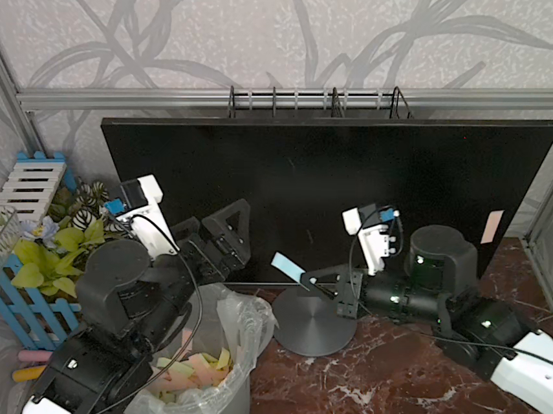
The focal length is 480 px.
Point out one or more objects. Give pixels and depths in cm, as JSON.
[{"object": "black wire rack behind monitor", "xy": [238, 100], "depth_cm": 95.8}, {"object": "blue white picket planter", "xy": [29, 190], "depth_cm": 95.7}]
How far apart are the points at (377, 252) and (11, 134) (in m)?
0.816
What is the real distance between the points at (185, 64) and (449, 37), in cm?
50.5
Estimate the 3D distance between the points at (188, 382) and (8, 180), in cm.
54.8
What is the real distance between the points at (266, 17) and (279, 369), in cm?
67.9
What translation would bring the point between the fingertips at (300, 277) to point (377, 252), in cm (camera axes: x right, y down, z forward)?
9.8, -3.2, -4.5
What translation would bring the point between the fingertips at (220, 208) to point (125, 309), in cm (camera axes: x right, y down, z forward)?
-6.4, 11.7, -16.8
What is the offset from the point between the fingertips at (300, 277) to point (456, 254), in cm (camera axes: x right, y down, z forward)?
16.3, -2.5, -15.1
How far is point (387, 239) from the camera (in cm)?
61.7
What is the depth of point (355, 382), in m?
0.975
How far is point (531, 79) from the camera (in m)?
0.959
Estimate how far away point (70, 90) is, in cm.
96.0
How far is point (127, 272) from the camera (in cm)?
42.5
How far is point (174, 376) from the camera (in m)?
0.900
